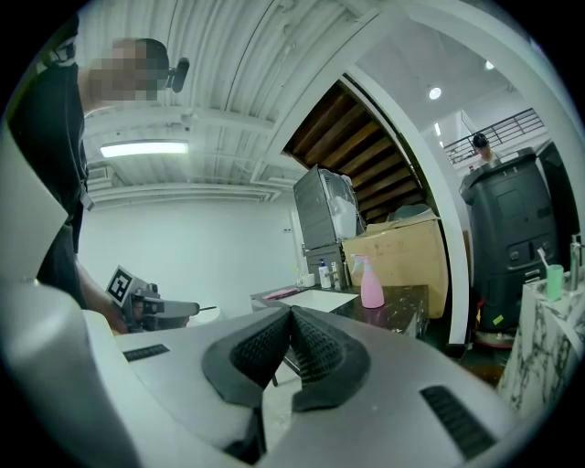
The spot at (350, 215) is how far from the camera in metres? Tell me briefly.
Close to 1.32 metres.

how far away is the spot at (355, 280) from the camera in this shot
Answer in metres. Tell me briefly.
Estimated at 0.79 metres.

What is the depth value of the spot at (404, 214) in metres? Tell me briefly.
1.20 metres.

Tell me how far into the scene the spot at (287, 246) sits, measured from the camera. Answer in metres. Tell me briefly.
Approximately 3.13 metres.

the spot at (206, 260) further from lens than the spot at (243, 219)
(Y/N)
N

